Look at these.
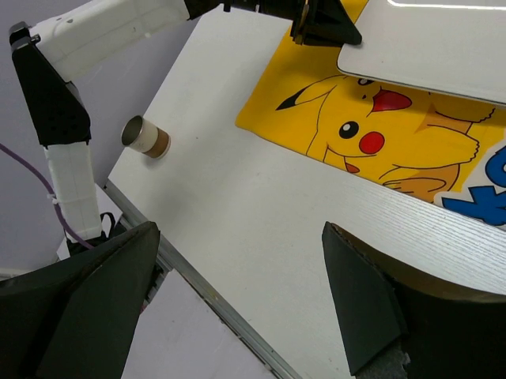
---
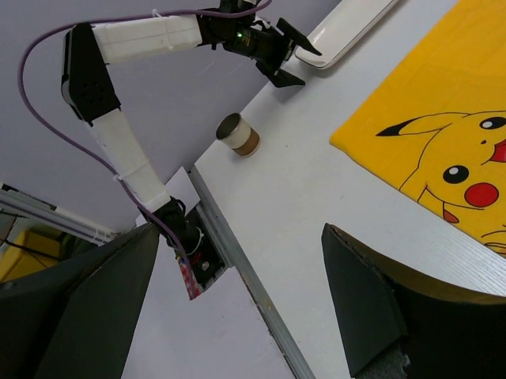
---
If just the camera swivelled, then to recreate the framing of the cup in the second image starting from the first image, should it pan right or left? Left
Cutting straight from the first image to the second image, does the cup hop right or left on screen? Right
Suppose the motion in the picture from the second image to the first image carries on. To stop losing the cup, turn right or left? Left
